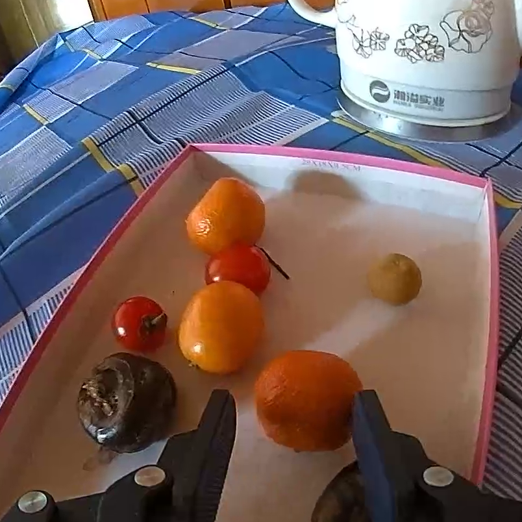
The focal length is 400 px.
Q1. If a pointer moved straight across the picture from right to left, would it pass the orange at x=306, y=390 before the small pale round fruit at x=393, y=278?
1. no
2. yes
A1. 1

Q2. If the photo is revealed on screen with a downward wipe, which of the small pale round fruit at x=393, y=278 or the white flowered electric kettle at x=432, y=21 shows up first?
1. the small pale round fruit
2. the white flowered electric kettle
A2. 2

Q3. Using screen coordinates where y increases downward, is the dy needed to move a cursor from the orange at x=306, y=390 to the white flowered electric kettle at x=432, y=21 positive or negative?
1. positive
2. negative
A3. 2

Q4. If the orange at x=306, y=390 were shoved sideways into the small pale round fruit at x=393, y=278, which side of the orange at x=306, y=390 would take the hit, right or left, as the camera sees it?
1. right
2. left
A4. 1

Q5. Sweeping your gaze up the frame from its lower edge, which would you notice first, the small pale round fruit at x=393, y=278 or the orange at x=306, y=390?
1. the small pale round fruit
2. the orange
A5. 2

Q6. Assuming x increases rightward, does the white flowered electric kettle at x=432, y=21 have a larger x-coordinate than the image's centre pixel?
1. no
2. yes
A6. 2

